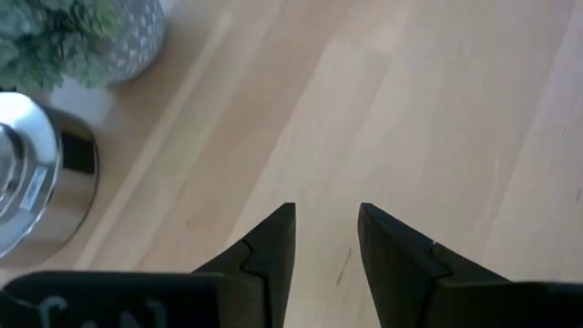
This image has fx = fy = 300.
**So how far away from us is the spot at (444, 100) in this picture?
1. 8 inches
2. 13 inches**
1.

**i need the depth for the spot at (159, 249)
1. 4 inches
2. 12 inches
3. 5 inches
4. 8 inches**
4.

**Say the depth of the spot at (375, 36).
1. 8 inches
2. 14 inches
3. 5 inches
4. 3 inches**
1.

**Straight-line distance, the spot at (375, 36) to the spot at (160, 221)?
1. 8 inches
2. 5 inches**
1.

**Pick the nearer of the spot at (206, 95) and the spot at (424, 284).
1. the spot at (206, 95)
2. the spot at (424, 284)**
2.

**How far is the spot at (517, 45) from where the picture was taken?
1. 12 inches
2. 8 inches**
2.

**How far is the spot at (444, 100) located from the spot at (159, 249)?
1. 8 inches
2. 25 inches
3. 15 inches
4. 5 inches**
1.

**What depth would a depth sensor at the camera report for the spot at (160, 221)?
1. 8 inches
2. 15 inches
3. 4 inches
4. 2 inches**
1.

